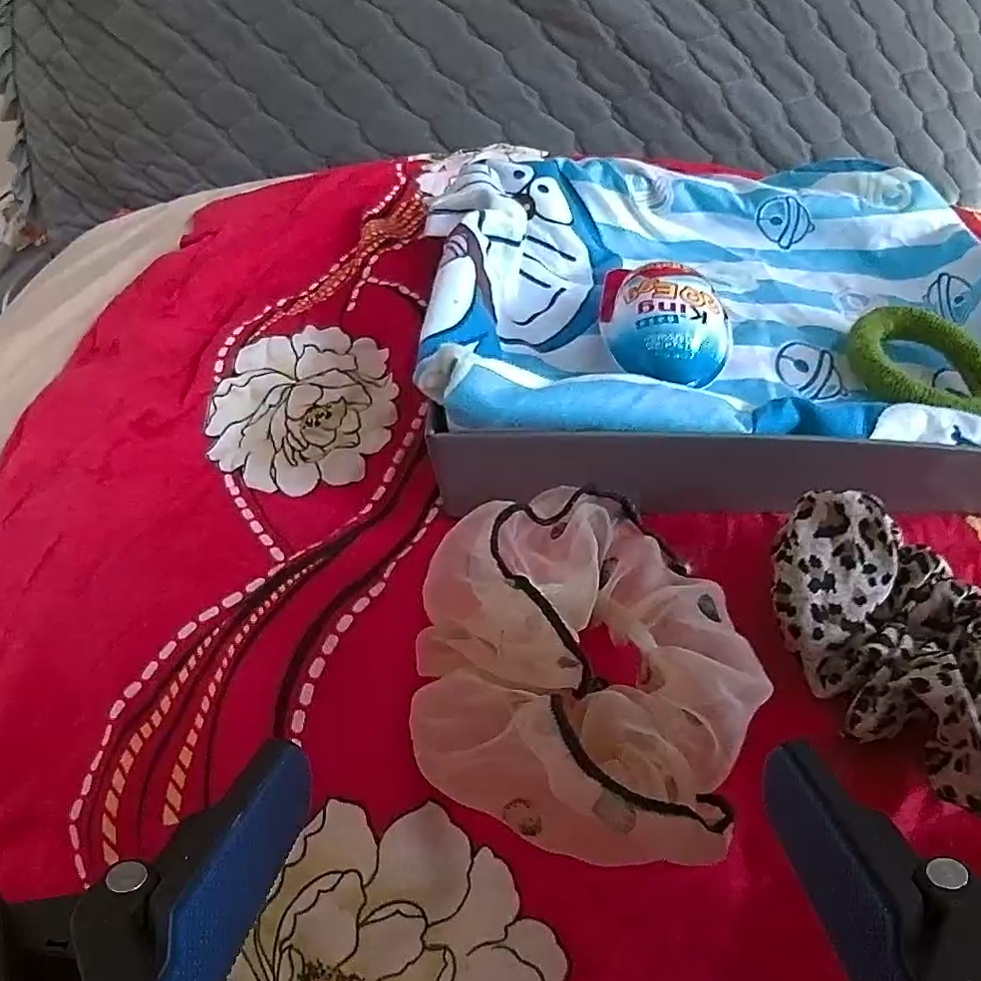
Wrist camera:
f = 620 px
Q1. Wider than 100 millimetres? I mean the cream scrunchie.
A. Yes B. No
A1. B

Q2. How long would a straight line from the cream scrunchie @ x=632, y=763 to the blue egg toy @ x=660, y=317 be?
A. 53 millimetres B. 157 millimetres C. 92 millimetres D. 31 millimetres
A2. B

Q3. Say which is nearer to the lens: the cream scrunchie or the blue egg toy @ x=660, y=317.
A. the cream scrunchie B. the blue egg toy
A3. A

